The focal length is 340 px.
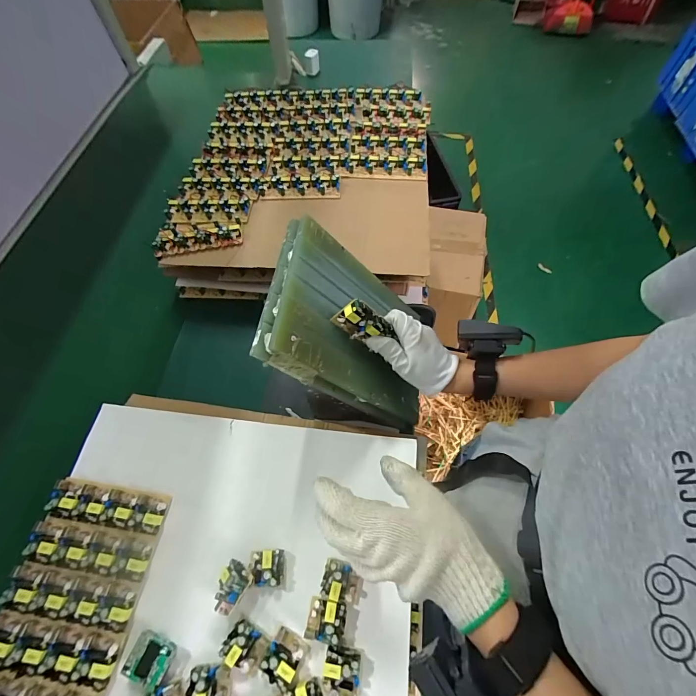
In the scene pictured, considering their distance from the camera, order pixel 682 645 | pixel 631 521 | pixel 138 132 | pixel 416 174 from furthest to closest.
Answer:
1. pixel 138 132
2. pixel 416 174
3. pixel 631 521
4. pixel 682 645

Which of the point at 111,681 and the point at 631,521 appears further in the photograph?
the point at 111,681

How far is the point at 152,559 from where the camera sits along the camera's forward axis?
1.221 feet

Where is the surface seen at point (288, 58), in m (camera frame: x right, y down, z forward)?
(-0.162, -0.782, 0.915)

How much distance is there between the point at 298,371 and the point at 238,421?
0.155m

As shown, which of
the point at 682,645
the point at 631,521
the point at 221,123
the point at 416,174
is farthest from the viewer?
the point at 221,123

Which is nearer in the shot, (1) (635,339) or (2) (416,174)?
(1) (635,339)

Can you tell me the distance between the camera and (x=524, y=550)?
0.909ft

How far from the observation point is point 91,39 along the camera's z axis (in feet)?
2.887

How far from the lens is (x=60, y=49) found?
0.887m

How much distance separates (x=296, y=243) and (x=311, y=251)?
0.021m

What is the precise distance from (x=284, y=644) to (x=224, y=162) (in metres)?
0.708

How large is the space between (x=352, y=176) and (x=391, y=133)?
13.1cm

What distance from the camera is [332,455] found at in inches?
16.69

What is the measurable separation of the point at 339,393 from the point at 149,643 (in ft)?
1.002

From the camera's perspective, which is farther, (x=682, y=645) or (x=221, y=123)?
(x=221, y=123)

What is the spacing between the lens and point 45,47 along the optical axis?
2.882 feet

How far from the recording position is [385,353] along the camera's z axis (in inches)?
15.51

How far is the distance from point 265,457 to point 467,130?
2166 millimetres

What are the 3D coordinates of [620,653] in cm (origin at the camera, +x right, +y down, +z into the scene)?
(13.8, 15.4, 17.2)

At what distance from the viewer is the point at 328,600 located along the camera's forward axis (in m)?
0.346

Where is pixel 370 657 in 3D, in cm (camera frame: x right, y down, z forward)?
(2.2, 30.2, 33.2)

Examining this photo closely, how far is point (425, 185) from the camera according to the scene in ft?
1.969
